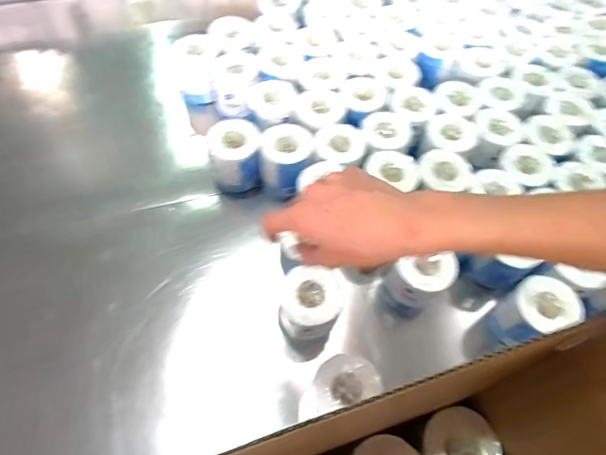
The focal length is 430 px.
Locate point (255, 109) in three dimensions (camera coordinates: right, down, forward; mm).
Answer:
(-95, -237, 852)

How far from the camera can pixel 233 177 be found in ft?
2.629

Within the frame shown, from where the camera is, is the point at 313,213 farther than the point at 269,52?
No

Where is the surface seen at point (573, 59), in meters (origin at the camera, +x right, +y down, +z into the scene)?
(0.588, -0.367, 0.926)

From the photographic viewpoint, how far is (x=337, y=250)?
0.327 meters

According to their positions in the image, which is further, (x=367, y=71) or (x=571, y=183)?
(x=367, y=71)

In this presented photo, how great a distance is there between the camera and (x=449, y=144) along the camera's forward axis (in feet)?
2.617

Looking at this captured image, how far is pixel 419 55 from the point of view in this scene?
3.067 feet

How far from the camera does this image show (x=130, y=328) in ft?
2.387

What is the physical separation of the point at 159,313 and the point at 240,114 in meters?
0.429

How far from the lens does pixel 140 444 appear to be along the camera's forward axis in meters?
0.645

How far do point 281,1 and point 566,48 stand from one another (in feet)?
2.141

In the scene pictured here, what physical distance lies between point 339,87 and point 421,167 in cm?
25.0

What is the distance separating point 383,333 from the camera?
29.52 inches

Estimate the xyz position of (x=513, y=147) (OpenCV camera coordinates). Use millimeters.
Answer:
(394, -151, 798)

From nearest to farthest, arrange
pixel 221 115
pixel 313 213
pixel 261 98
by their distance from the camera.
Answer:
1. pixel 313 213
2. pixel 261 98
3. pixel 221 115

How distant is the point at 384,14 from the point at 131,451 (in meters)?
0.999

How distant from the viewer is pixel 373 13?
0.983 m

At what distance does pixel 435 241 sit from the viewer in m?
0.300

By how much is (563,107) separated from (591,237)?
73.7cm

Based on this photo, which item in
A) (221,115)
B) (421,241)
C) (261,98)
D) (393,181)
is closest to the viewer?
(421,241)

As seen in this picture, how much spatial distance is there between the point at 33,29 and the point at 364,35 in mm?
985

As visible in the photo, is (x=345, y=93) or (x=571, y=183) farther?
(x=345, y=93)
